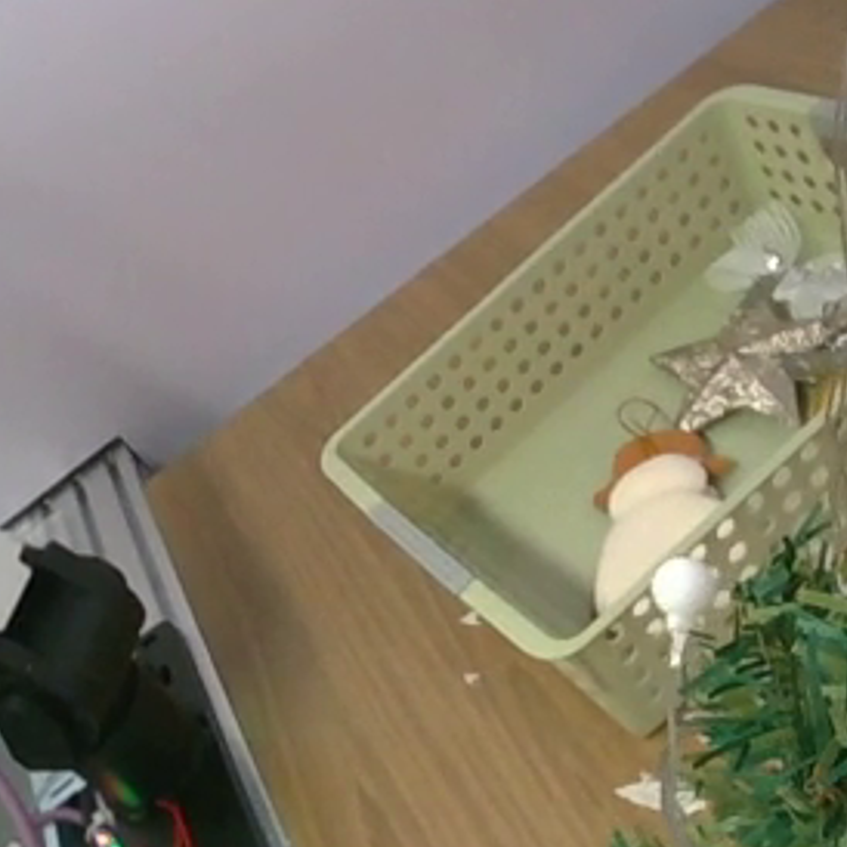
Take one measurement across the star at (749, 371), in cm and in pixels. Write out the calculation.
Physical size ≈ 8.6 cm
Endpoints: (674, 422), (828, 320)
Apparent size = sqrt((828 - 674)^2 + (422 - 320)^2) = 185 px
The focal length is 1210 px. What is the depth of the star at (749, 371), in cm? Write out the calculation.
Depth = focal length * physical size / apparent size = 1210 * 8.6 / 185 = 56.2 cm
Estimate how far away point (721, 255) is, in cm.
65.9
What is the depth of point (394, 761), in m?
0.568
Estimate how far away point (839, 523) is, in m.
0.488
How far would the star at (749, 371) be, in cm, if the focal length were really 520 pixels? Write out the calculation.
Depth = focal length * physical size / apparent size = 520 * 8.6 / 185 = 24.2 cm
